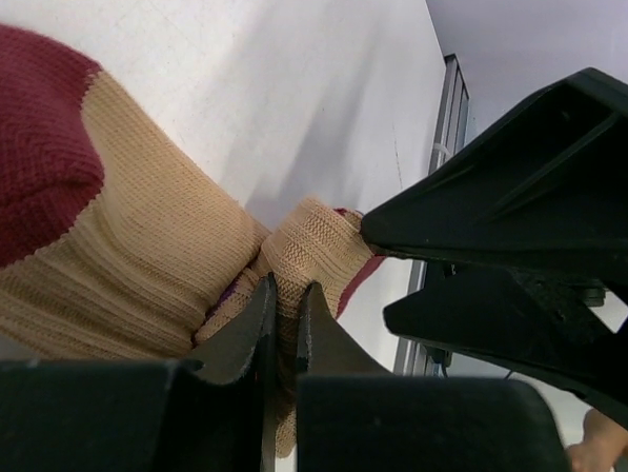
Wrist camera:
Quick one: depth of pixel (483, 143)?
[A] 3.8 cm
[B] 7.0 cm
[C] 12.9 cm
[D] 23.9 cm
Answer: C
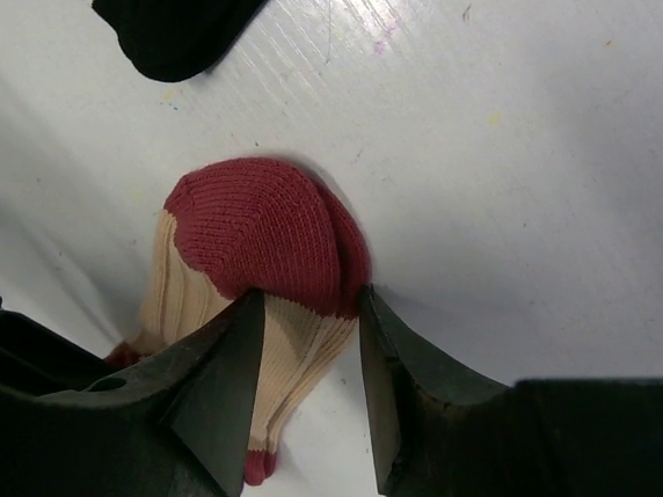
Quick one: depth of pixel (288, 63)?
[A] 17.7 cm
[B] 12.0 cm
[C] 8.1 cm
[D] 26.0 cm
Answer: B
